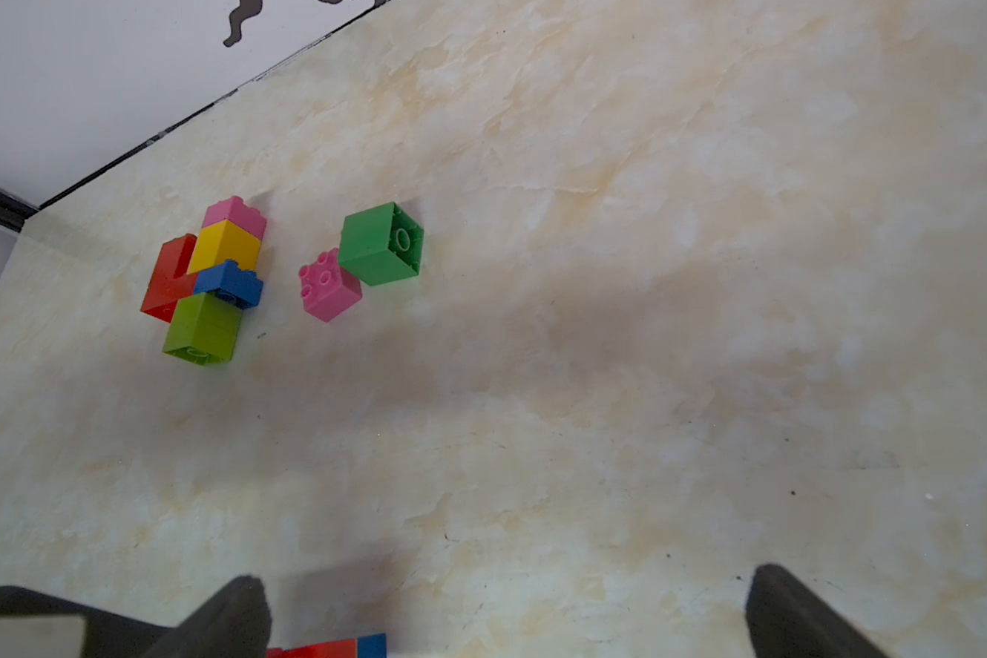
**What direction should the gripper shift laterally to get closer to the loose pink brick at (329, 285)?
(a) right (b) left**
b

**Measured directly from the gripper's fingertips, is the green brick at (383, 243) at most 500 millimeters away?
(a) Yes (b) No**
a

